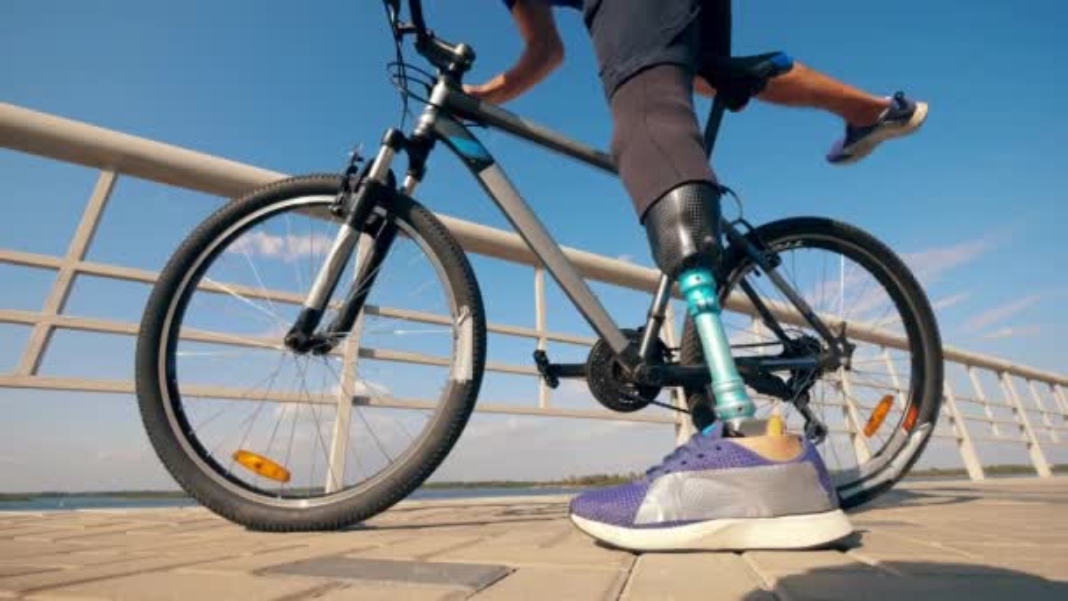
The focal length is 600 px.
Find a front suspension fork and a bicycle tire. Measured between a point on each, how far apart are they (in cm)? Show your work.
Front suspension fork: pixel (343, 253), depth ≈ 108.3 cm
Bicycle tire: pixel (164, 378), depth ≈ 103.2 cm
Gap across the image ≈ 36.3 cm
Depth gap = 108.3 - 103.2 = 5.1 cm
Straight-line distance = √(gap across the image² + depth gap²) = √(36.3² + 5.1²) = 36.7 cm
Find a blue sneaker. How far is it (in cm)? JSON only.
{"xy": [719, 499], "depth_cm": 72.4}
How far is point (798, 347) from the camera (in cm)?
125.8
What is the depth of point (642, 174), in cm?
83.8
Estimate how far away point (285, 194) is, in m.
1.097
